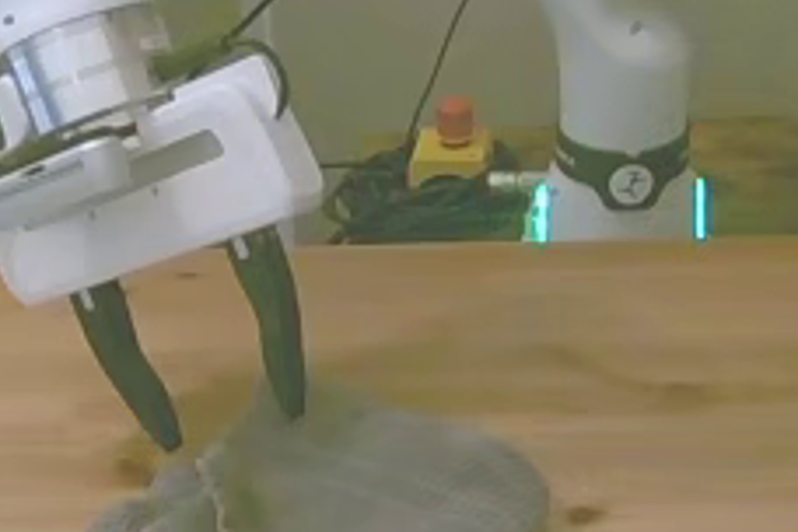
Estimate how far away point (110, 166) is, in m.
0.71
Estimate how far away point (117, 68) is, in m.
0.68
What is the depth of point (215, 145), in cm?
68.3
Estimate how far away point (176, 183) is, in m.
0.70
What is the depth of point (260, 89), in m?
0.68
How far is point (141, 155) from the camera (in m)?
0.70
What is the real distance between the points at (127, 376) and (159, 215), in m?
0.10
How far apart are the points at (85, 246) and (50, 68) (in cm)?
10.1
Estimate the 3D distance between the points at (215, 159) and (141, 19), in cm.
8.2
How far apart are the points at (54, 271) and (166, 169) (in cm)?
9.9
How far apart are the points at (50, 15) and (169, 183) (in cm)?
9.9
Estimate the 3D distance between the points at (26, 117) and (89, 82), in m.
0.04
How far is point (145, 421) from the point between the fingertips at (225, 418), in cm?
4.7
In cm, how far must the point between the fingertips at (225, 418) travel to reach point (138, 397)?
5.1
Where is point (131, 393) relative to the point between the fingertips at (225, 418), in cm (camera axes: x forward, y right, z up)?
0.9, -5.3, 1.3
